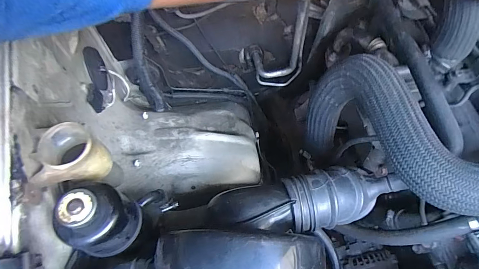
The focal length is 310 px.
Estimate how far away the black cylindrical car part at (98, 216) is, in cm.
33.7
